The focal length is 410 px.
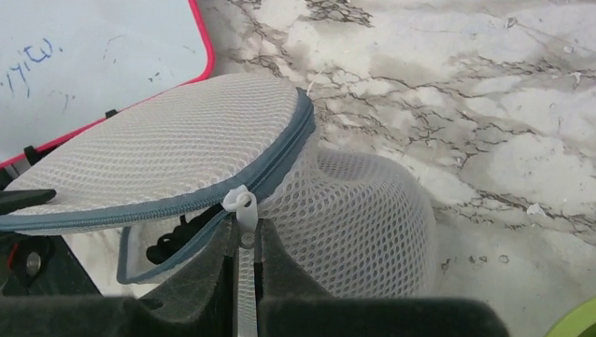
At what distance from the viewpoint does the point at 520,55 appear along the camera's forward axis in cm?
29.2

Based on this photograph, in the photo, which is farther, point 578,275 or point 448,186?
point 448,186

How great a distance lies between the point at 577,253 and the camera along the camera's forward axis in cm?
25.6

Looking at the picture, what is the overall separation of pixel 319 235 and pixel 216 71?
0.30m

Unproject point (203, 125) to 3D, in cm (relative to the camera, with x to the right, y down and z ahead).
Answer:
(-4.5, -2.0, 18.9)

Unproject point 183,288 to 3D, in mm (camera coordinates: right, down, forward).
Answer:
(-23, 25, 80)

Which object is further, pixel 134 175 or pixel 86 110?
pixel 86 110

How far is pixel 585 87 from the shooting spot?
27.2 cm

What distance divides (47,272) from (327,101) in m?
0.41

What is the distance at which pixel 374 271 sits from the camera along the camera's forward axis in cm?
16.5

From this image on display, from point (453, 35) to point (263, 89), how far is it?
0.18m

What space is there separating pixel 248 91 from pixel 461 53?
180 mm

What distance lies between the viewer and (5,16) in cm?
43.2

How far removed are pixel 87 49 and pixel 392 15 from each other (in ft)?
1.01

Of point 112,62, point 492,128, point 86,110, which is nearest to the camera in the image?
point 492,128

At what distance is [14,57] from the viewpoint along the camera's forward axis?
0.45 meters

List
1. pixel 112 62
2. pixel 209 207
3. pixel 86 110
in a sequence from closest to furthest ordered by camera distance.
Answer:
pixel 209 207
pixel 112 62
pixel 86 110

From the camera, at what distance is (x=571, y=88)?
0.28 metres

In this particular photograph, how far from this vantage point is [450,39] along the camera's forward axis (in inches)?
12.42

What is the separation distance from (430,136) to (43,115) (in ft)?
1.40

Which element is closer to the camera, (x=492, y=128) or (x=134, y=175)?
(x=134, y=175)

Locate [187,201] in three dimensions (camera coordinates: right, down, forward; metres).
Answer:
(-0.041, 0.012, 0.148)

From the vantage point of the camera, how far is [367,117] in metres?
0.33
